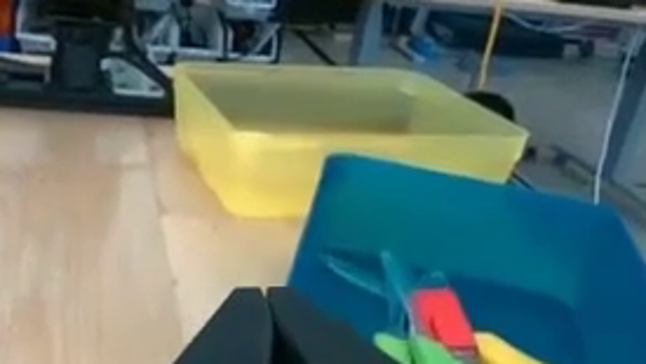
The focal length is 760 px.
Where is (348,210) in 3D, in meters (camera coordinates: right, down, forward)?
(0.015, 0.020, 0.536)

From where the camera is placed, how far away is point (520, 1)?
2.542 metres

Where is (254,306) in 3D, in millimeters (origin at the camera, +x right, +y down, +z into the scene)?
(-9, 16, 98)

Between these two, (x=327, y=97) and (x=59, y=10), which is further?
(x=327, y=97)

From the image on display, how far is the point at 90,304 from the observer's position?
0.432 metres

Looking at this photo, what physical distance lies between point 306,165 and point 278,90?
0.665 feet

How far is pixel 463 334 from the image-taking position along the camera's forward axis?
1.427 feet

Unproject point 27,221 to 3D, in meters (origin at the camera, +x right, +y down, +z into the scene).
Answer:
(-0.208, 0.028, 0.507)

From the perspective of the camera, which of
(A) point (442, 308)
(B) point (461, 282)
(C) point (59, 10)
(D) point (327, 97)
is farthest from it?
(D) point (327, 97)

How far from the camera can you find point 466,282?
534 millimetres

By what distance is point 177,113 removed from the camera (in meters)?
0.700

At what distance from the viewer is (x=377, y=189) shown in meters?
0.529

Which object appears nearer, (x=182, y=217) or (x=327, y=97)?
(x=182, y=217)

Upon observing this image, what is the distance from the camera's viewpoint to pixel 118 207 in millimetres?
554

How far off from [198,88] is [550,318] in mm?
381

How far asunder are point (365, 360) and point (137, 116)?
2.254 ft

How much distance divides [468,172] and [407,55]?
300.4 cm

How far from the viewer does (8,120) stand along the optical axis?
66.5 centimetres

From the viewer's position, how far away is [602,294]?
491 millimetres

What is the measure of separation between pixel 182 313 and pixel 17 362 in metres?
0.105

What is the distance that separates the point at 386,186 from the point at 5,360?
273 millimetres

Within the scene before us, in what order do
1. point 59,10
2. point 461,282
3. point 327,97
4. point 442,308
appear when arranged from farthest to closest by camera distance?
point 327,97
point 59,10
point 461,282
point 442,308
